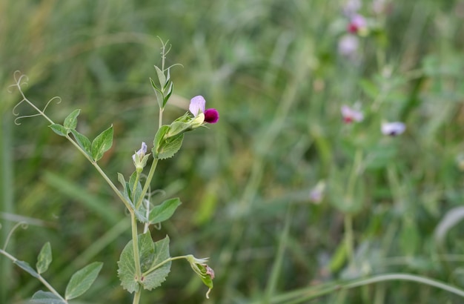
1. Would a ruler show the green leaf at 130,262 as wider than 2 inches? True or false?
False.
